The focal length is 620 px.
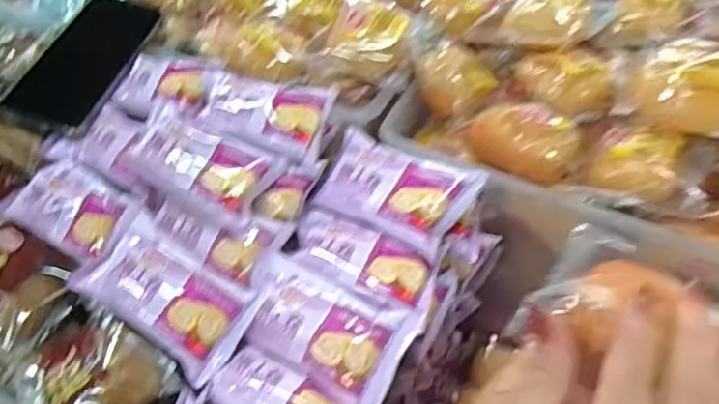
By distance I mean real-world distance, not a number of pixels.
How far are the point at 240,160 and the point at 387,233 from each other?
4.26 inches

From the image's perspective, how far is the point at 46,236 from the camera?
40.1 cm

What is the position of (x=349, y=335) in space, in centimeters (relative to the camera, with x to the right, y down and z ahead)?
(-0.8, 7.8, 36.5)

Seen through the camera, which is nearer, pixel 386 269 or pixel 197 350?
pixel 197 350

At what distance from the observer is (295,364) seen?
1.207 feet

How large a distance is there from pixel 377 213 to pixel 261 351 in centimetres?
11.7

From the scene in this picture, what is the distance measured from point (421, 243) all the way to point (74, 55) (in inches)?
12.80

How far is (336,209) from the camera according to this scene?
43.8 cm

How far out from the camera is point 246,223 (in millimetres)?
409

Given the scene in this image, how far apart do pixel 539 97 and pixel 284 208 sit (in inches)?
8.45

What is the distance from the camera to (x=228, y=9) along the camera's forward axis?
0.548 metres

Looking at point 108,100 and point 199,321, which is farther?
point 108,100

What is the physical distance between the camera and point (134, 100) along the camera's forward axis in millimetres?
460

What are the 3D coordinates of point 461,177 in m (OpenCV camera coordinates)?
(0.061, -0.015, 0.412)

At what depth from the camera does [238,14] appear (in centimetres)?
54.8

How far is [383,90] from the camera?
0.490 m

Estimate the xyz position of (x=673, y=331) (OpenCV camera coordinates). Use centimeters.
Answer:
(14.2, 6.1, 32.2)

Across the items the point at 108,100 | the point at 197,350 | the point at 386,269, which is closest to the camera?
the point at 197,350

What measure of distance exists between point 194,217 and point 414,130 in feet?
0.674

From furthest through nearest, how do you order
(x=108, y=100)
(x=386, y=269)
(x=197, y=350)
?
(x=108, y=100) > (x=386, y=269) > (x=197, y=350)

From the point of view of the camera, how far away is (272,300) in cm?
38.2

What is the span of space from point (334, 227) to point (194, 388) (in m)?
0.139

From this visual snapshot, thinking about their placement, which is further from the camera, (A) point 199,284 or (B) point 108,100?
(B) point 108,100
